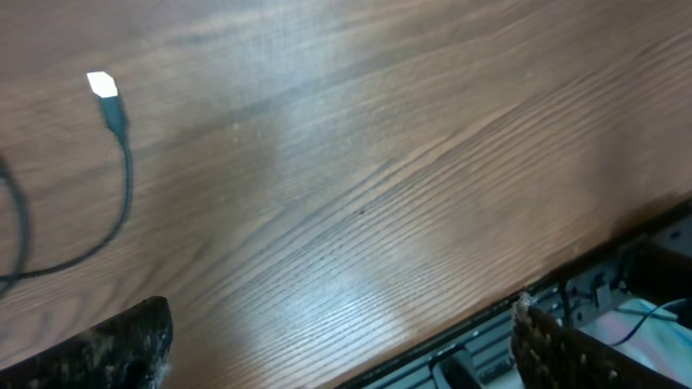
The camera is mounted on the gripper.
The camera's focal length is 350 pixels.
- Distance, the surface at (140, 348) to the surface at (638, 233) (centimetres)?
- 51.9 centimetres.
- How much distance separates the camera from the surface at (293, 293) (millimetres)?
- 338 millimetres.
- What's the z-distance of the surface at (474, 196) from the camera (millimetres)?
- 363 millimetres.
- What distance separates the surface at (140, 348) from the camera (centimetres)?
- 8.1 centimetres.
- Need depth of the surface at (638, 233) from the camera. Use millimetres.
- 415 millimetres.
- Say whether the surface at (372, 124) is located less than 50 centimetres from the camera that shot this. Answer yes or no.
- Yes.
